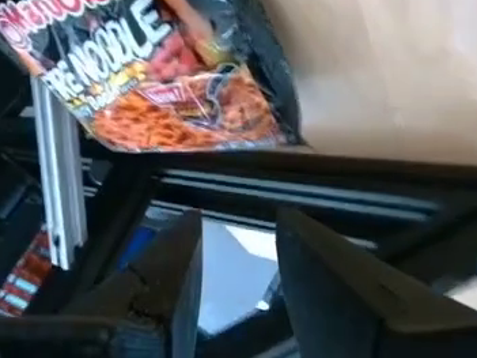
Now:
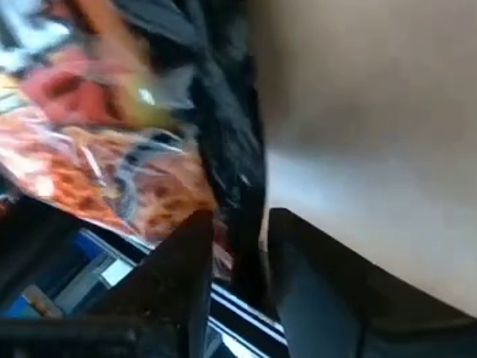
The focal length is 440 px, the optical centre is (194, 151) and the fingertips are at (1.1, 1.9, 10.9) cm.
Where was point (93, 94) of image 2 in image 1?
[188, 54]
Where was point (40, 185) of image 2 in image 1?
[146, 140]
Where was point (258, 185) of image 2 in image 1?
[288, 83]
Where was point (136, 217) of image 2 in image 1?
[223, 120]
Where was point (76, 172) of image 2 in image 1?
[173, 118]
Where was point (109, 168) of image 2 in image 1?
[202, 95]
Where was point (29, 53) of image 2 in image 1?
[153, 43]
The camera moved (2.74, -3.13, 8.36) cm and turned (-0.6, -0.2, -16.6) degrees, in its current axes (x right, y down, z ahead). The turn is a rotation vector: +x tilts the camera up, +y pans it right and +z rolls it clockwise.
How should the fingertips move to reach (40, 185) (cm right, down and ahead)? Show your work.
Same point in image 1: (146, 140)
Lens distortion: small
With the camera's turn undone = (146, 140) rotated by (0.6, 0.2, 16.6) degrees = (153, 122)
Shift in x = 153 - 40 = 113 px
Pixels from centre = 153 - 194 = -41 px
Depth = (focal length · move right - pixels from centre · move ahead) / shift = (440 · 2.74 - (-41) · 8.36) / 113 = (1205.6 - (-342.76)) / 113 = 1548.36 / 113 = 13.7 cm
Right of the camera = (x - centre x) · depth / focal length = (40 - 194) · 13.7 / 440 = -4.8 cm
Down from the camera = (y - centre y) · depth / focal length = (185 - 151) · 13.7 / 440 = 1.1 cm
Offset = (right, down, depth) - fingertips = (-4.8, 1.1, 13.7) - (1.1, 1.9, 10.9) = (-5.9, -0.8, 2.8) cm
Between the fingers? no
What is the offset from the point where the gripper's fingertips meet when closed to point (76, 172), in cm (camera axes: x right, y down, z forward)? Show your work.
Same point in image 1: (173, 118)
Lens distortion: small
With the camera's turn undone = (173, 118) rotated by (0.6, 0.2, 16.6) degrees = (185, 109)
Shift in x = 185 - 76 = 109 px
Pixels from centre = 185 - 194 = -9 px
Depth = (focal length · move right - pixels from centre · move ahead) / shift = (440 · 2.74 - (-9) · 8.36) / 109 = (1205.6 - (-75.24)) / 109 = 1280.84 / 109 = 11.8 cm
Right of the camera = (x - centre x) · depth / focal length = (76 - 194) · 11.8 / 440 = -3.2 cm
Down from the camera = (y - centre y) · depth / focal length = (172 - 151) · 11.8 / 440 = 0.6 cm
Offset = (right, down, depth) - fingertips = (-3.2, 0.6, 11.8) - (1.1, 1.9, 10.9) = (-4.3, -1.3, 0.9) cm
Between the fingers? maybe
